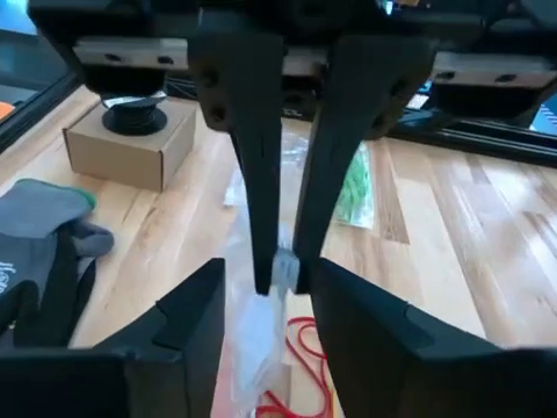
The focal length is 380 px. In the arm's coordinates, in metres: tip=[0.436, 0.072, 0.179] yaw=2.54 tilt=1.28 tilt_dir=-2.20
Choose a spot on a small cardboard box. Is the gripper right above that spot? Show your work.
Small cardboard box: pixel (130, 145)
Spot straight below the gripper: (270, 285)
Gap right in the picture ≈ -0.107 m
Gap up in the picture ≈ 0.254 m
Picture right, in the arm's axes = (cos(yaw), sin(yaw)) = (cos(2.54), sin(2.54)) = (-0.824, 0.566)
Picture up, in the arm's axes = (-sin(yaw), cos(yaw)) = (-0.566, -0.824)
Move = gap right × picture right + gap up × picture up = -0.107 × (-0.824, 0.566) + 0.254 × (-0.566, -0.824) = (-0.056, -0.270) m
New position = tip + move = (0.436, 0.072) + (-0.056, -0.270) = (0.380, -0.198) m
Length of the move = √((-0.056)² + (-0.270)²) = 0.276 m
Lined up (within 0.02 m)? 0.276 ≥ 0.02, so no
